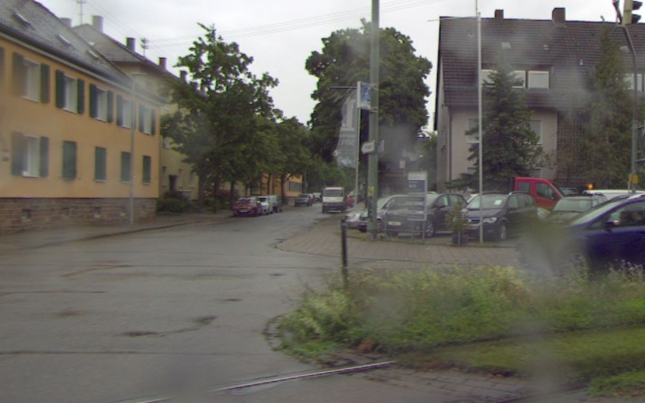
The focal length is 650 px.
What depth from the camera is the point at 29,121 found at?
26760mm

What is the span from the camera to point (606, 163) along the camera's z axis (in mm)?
34399

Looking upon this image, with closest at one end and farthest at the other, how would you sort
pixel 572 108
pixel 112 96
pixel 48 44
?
1. pixel 48 44
2. pixel 112 96
3. pixel 572 108

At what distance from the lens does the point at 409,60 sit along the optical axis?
36575mm

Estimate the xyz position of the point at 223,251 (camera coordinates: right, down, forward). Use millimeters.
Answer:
(-2415, 1214, 17246)

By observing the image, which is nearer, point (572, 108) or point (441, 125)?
point (572, 108)

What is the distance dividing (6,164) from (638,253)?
21783 mm

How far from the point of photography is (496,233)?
21.3m

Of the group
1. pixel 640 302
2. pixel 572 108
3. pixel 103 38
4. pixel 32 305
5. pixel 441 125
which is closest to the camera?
pixel 640 302

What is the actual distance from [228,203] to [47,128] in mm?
29397

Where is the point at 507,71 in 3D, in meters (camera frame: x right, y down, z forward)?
(9.90, -6.71, 33.94)

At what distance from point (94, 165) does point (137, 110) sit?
6.28 metres

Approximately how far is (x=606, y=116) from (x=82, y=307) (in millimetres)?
33042

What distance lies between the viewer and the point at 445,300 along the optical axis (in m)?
7.43

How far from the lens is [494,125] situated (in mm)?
33667

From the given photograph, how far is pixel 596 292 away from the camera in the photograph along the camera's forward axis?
25.7ft

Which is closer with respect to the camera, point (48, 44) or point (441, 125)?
point (48, 44)

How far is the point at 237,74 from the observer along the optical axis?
1819 inches

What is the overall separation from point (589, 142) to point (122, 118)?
25269mm

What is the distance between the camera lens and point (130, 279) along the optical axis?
36.9 ft

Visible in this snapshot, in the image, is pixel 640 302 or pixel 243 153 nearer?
pixel 640 302

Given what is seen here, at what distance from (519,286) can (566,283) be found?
3.17 ft

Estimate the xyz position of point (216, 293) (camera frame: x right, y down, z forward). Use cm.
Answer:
(-145, 126, 976)
